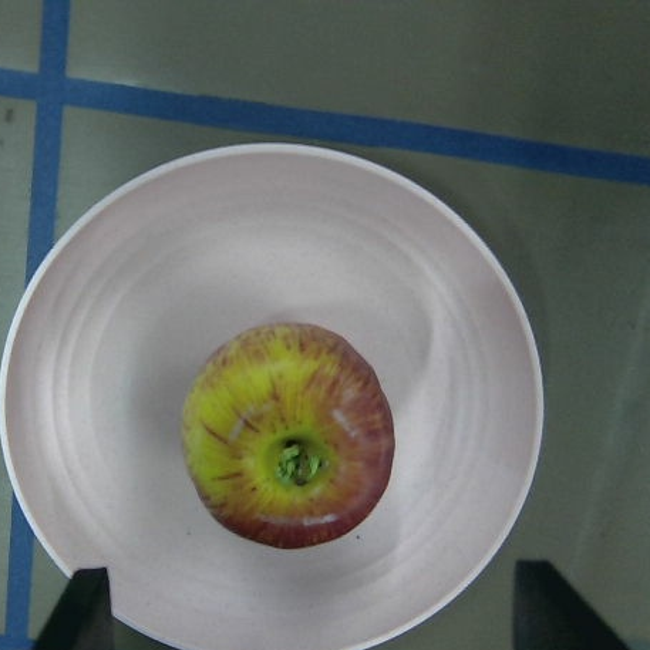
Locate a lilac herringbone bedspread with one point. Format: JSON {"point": null}
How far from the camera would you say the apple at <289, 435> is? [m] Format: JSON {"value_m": 0.20}
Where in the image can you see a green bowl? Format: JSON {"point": null}
